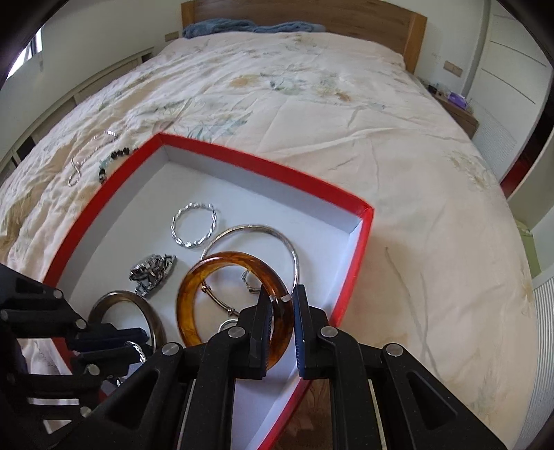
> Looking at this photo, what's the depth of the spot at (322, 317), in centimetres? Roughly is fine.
I'd estimate 9 centimetres.
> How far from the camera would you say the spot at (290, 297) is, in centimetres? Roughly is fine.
It's about 11 centimetres away.
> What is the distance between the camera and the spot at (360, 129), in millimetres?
Maybe 226 millimetres.
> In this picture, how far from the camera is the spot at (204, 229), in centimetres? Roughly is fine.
Maybe 16 centimetres.
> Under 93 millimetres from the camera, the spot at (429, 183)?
no
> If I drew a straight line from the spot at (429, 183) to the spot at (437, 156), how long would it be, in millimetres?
Somewhere around 74 millimetres.
